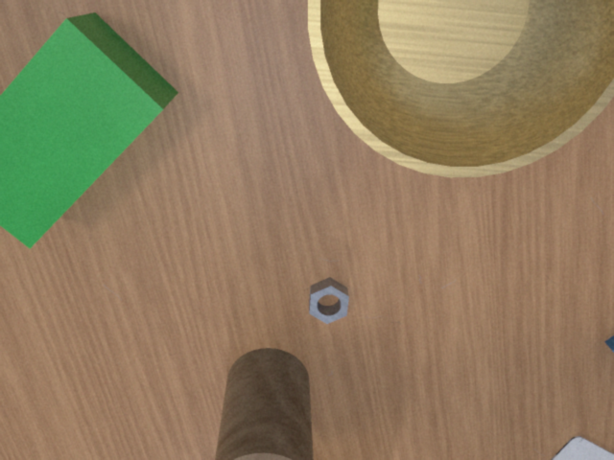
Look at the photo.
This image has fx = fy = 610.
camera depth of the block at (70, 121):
6.4 in
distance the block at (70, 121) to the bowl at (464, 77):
4.4 in
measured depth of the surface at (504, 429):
9.4 in
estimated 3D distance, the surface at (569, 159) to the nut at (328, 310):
3.7 in
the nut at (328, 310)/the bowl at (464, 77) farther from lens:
the nut
